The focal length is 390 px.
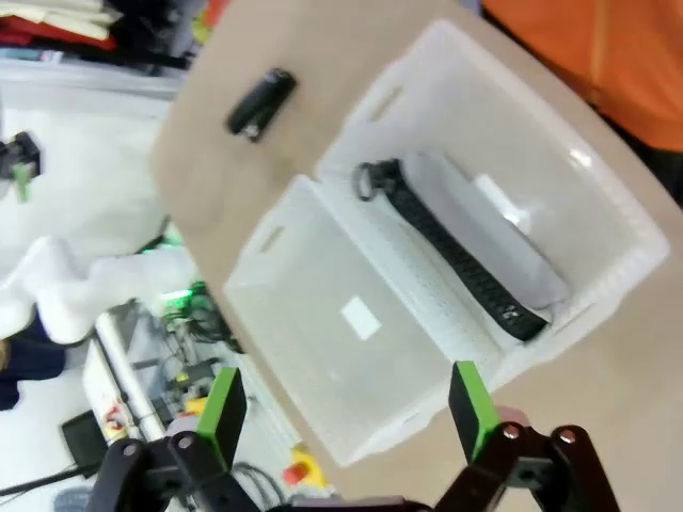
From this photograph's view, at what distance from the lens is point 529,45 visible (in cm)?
32.4

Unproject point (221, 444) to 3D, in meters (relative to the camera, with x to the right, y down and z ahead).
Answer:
(-0.036, 0.055, 0.103)

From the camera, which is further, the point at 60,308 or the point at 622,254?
the point at 60,308

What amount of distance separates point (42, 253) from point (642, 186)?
981 millimetres

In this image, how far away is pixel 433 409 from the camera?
1.191 feet

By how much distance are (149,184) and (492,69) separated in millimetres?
1981

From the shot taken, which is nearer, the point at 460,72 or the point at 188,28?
the point at 460,72

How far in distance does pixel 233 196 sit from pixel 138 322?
2.626 ft

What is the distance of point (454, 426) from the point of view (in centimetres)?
42.3

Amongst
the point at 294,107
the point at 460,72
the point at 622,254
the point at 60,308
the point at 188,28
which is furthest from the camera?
the point at 188,28

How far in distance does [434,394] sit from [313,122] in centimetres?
37.8

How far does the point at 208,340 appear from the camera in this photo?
0.869 m

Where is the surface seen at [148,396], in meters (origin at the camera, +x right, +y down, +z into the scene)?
(-0.624, 0.432, 1.088)

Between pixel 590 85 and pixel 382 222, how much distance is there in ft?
0.869

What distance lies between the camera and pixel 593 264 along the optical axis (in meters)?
0.320

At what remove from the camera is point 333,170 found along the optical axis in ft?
1.372

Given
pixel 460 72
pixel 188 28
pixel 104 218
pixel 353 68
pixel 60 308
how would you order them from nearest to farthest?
pixel 460 72 → pixel 353 68 → pixel 60 308 → pixel 104 218 → pixel 188 28

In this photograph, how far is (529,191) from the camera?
13.84 inches

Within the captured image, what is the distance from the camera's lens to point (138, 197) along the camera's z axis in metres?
1.895

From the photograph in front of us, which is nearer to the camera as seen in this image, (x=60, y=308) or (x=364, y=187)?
(x=364, y=187)

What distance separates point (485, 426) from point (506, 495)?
0.407 meters

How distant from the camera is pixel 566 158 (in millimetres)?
326

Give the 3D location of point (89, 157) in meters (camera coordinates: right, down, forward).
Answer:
(-1.186, -0.488, 1.496)
